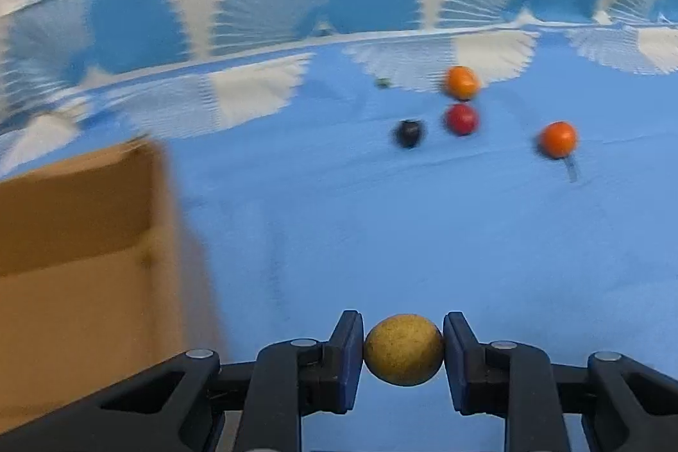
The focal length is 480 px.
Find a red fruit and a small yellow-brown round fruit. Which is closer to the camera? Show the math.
Red fruit: pixel (461, 118), depth ≈ 48.1 cm
Small yellow-brown round fruit: pixel (404, 352), depth ≈ 12.8 cm
Compare the depths: 12.8 < 48.1
Closer: small yellow-brown round fruit
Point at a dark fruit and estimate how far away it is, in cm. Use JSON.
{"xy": [410, 133], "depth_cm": 46.4}
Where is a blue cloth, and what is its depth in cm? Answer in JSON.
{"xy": [547, 267], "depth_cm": 39.0}
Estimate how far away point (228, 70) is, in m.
0.525
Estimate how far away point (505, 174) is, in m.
0.456
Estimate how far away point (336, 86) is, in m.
0.518
